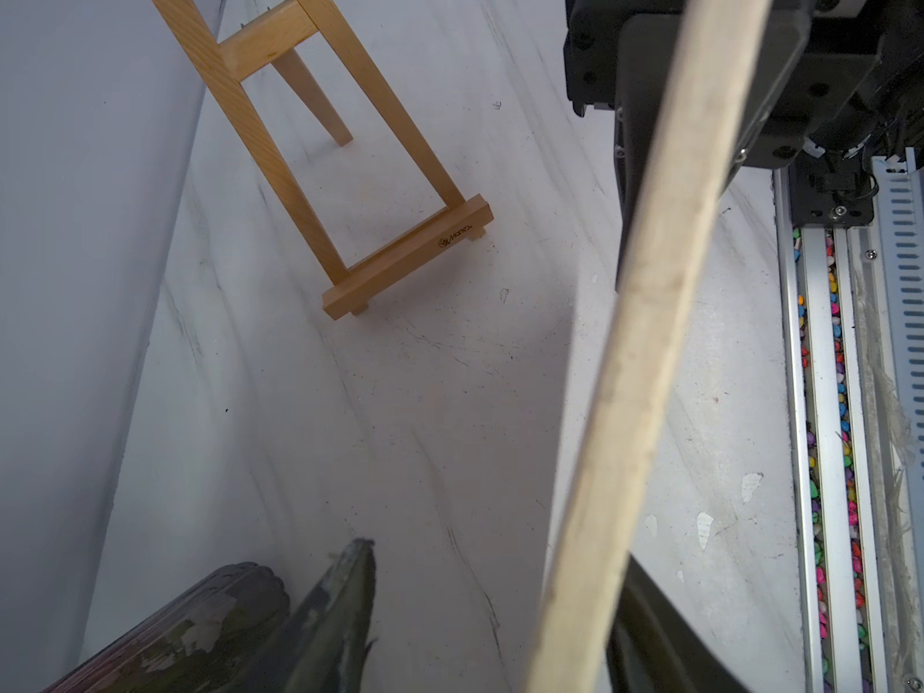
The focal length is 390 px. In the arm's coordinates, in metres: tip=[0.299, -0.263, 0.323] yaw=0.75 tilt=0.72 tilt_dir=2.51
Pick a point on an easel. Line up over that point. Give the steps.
Easel: at (266, 41)
Where the gripper would land: (540, 470)
Offset right in the image: about -0.166 m
Offset up in the image: about 0.271 m
Image right, in the arm's axes = (cos(yaw), sin(yaw)) = (cos(0.75), sin(0.75)) = (0.732, 0.682)
Image up, in the arm's axes = (-sin(yaw), cos(yaw)) = (-0.682, 0.732)
Move = offset right * image right + offset up * image up = -0.166 * (0.732, 0.682) + 0.271 * (-0.682, 0.732) = (-0.306, 0.085) m
Goal = tip + move = (0.299, -0.263) + (-0.306, 0.085) = (-0.007, -0.178) m
Distance to move = sqrt((-0.306)^2 + 0.085^2) = 0.318 m
Lined up already (within 0.02 m)? 0.318 >= 0.02, so no
